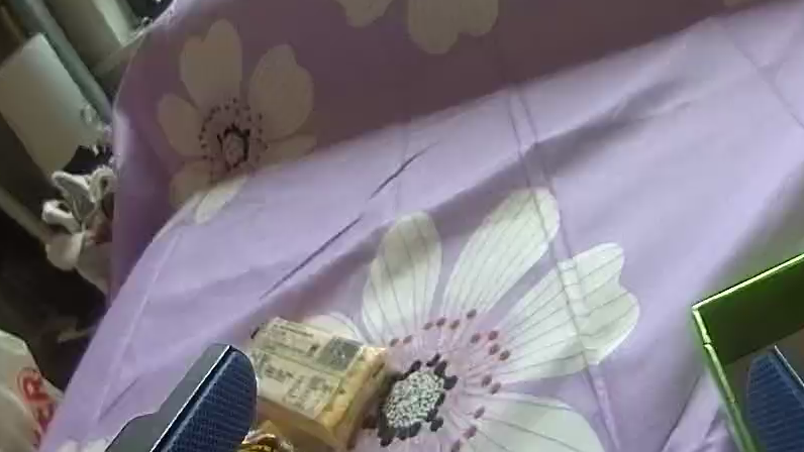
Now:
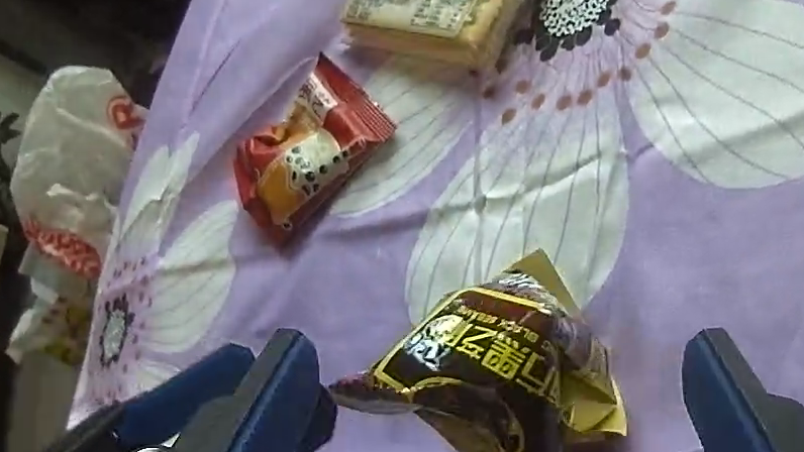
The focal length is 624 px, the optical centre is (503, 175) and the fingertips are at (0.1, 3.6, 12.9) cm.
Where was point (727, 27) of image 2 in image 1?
[521, 432]
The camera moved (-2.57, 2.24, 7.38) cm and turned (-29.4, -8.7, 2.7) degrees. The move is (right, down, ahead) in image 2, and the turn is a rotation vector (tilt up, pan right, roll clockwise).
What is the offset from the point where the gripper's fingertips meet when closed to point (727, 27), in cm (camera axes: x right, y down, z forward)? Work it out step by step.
Match in image 1: (521, 432)
Lens distortion: too large to triangulate
Depth: about 19.9 cm
Right of the camera: about 7.6 cm
Down from the camera: about -5.0 cm
Offset = (right, down, depth) - fingertips = (7.6, -5.0, 19.9) - (0.1, 3.6, 12.9) = (7.5, -8.6, 7.0) cm
If I closed now, would that point be between the fingertips? no
